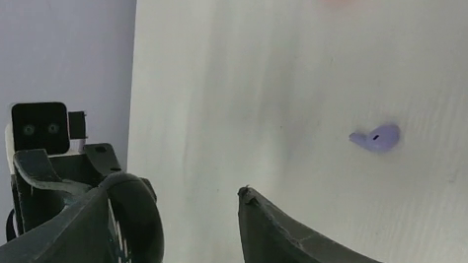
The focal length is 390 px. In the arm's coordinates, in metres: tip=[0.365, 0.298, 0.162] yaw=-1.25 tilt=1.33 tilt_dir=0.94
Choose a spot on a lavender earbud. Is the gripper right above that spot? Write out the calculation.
Lavender earbud: at (382, 139)
Where the gripper would land: (424, 184)
Offset right in the picture ~ -0.017 m
Offset up in the picture ~ 0.026 m
Picture right, in the arm's axes = (cos(yaw), sin(yaw)) = (cos(-1.25), sin(-1.25)) = (0.315, -0.949)
Picture up, in the arm's axes = (-sin(yaw), cos(yaw)) = (0.949, 0.315)
Move = offset right * picture right + offset up * picture up = -0.017 * (0.315, -0.949) + 0.026 * (0.949, 0.315) = (0.019, 0.024) m
Goal = tip + move = (0.365, 0.298) + (0.019, 0.024) = (0.384, 0.322) m
Length of the move = sqrt(0.019**2 + 0.024**2) = 0.031 m
Lined up (within 0.02 m)? 0.031 >= 0.02, so no
